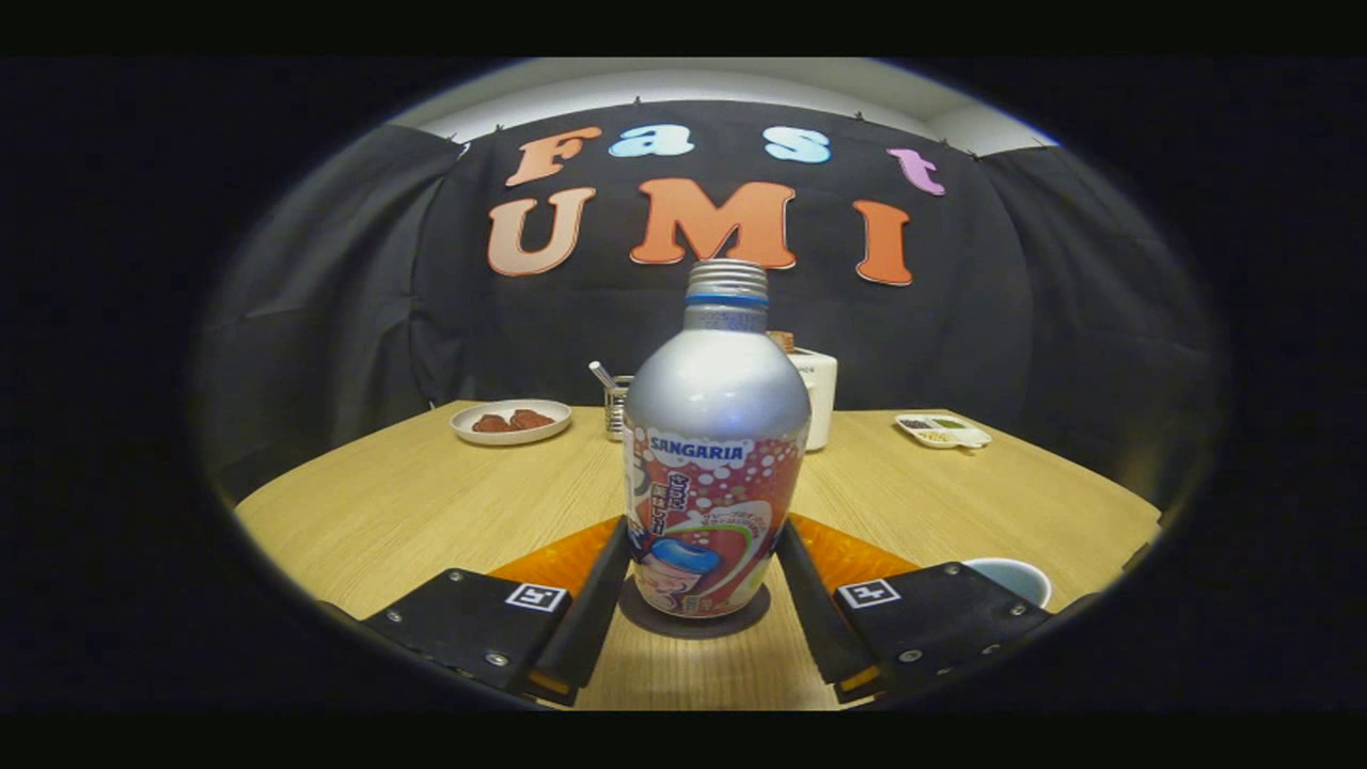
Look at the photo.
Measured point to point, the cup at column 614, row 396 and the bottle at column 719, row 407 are 408 mm apart.
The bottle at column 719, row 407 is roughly 58 mm across.
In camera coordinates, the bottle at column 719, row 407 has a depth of 96 mm.
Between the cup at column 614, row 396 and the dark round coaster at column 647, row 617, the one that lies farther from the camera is the cup.
